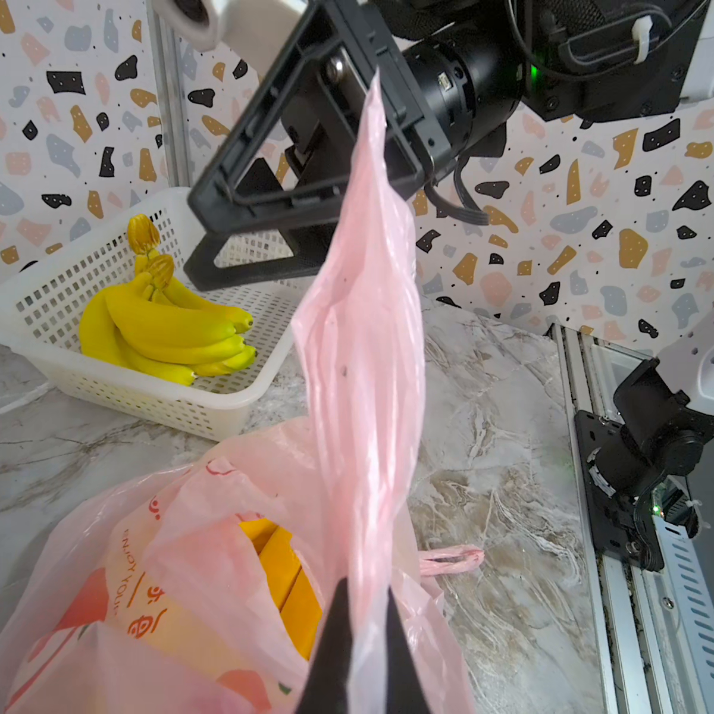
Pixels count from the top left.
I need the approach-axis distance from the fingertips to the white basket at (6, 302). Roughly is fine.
29 centimetres or so.
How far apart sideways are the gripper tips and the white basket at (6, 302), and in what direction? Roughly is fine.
Just about 33 centimetres left.
